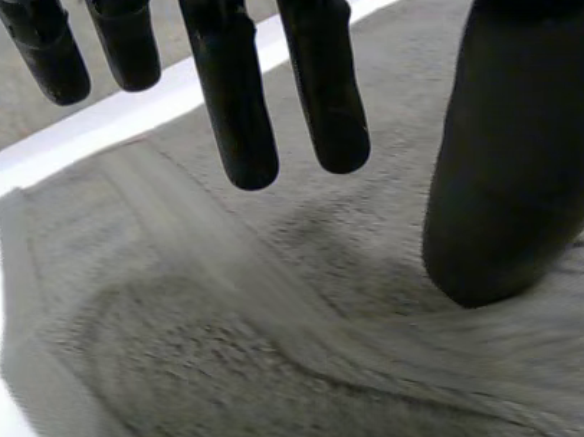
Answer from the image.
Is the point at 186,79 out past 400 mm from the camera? yes
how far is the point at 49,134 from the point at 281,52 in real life approx. 262 mm
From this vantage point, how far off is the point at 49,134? approx. 607 mm
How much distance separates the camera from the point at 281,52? approx. 554 mm
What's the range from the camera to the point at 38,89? approx. 630 mm
